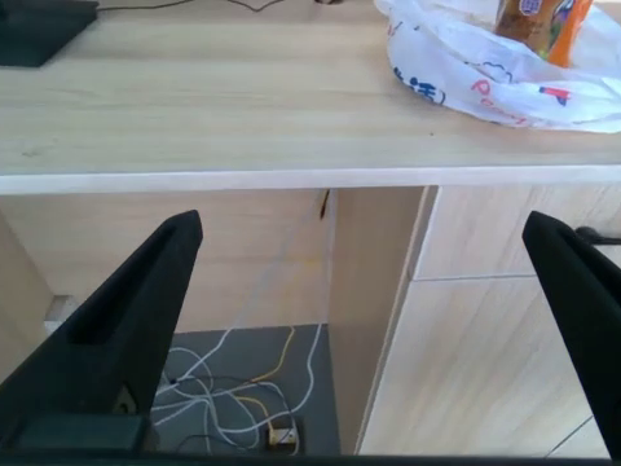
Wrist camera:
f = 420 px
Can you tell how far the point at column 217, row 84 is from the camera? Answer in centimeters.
44.9
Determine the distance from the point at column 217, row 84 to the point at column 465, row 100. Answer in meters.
0.247
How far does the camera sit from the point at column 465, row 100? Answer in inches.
15.2
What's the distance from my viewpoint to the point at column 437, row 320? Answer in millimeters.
510
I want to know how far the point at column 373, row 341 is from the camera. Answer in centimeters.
61.1
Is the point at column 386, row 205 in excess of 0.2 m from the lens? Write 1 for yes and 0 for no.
1
